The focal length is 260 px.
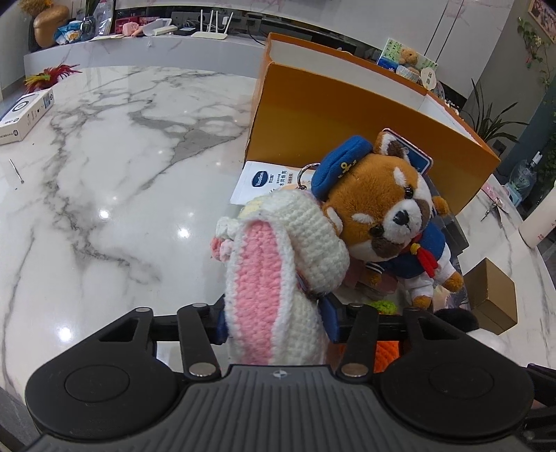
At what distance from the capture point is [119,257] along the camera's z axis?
6.46 inches

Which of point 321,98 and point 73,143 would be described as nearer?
point 321,98

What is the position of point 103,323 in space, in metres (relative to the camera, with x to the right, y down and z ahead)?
(-0.114, 0.059, 0.132)

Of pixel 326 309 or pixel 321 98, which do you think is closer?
pixel 326 309

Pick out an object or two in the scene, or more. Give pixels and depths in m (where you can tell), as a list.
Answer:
- blue sailor suit [433, 239]: 0.135 m
- white carton [24, 115]

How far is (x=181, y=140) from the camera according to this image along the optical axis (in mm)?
267

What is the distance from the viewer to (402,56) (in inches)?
46.91

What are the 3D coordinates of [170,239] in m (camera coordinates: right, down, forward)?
(-0.083, 0.005, 0.187)

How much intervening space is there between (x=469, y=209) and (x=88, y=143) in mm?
567

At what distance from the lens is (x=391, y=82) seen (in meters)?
0.355

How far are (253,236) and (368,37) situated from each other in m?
1.713

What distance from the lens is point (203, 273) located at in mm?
176

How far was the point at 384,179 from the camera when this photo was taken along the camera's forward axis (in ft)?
0.355

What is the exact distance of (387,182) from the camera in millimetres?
108

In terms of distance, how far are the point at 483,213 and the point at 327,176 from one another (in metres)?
0.434

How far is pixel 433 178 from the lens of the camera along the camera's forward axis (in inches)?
10.16

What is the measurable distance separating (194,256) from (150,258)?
3.3 centimetres

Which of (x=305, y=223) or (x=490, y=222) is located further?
(x=490, y=222)
